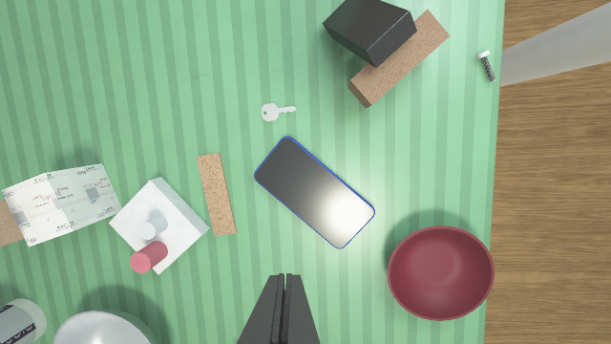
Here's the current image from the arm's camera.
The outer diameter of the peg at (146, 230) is 2.2 centimetres.
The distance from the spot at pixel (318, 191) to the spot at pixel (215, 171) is 13.1 centimetres.
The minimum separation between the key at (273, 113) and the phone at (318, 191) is 2.2 centimetres.
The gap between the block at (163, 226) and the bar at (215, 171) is 0.5 centimetres.
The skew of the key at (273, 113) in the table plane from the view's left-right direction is 7°.
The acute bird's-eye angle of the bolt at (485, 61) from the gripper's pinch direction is 65°.
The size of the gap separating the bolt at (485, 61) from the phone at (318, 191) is 18.3 centimetres.
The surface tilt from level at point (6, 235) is 76°.
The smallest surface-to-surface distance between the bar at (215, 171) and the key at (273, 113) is 7.0 centimetres.
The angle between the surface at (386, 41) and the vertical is 49°.
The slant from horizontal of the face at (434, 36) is 0°.
